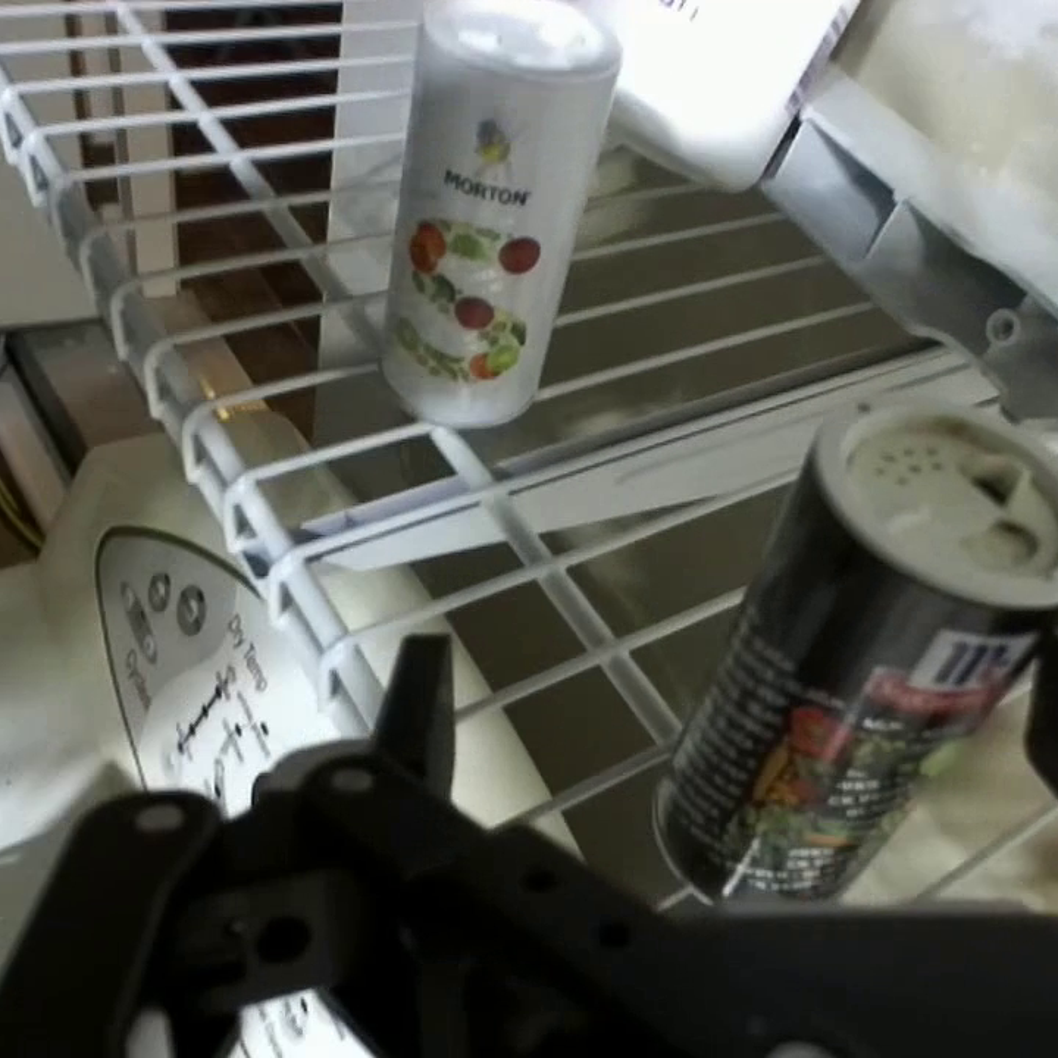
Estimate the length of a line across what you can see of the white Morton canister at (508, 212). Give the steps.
Real size ≈ 3.8 cm
Endpoints: (401, 195), (576, 224)
Size in the image = sqrt((576 - 401)^2 + (224 - 195)^2) = 177 px
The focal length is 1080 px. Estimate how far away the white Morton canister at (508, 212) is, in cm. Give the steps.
Depth = focal length * real size / size in the image = 1080 * 3.8 / 177 = 23.2 cm
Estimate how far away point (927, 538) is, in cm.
14.2
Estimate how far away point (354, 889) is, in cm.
10.9
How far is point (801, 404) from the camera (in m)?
0.307
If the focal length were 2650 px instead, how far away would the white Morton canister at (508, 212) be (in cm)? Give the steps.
Depth = focal length * real size / size in the image = 2650 * 3.8 / 177 = 56.9 cm
